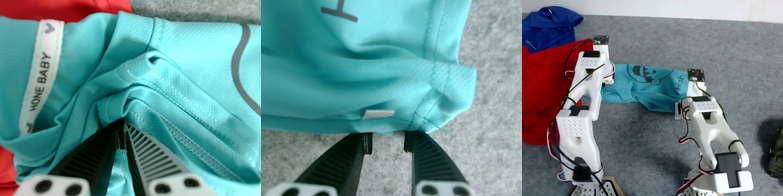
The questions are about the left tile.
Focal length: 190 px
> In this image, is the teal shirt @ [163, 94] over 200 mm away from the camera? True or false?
false
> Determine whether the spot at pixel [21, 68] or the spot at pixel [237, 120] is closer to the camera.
The spot at pixel [21, 68], it seems.
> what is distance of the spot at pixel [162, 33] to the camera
About 112 mm from the camera.
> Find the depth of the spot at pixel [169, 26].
Depth: 113 mm.
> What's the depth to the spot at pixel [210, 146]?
Estimated at 130 mm.
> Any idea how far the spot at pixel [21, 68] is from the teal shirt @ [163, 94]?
Estimated: 85 mm.
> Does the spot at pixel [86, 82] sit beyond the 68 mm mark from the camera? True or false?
true
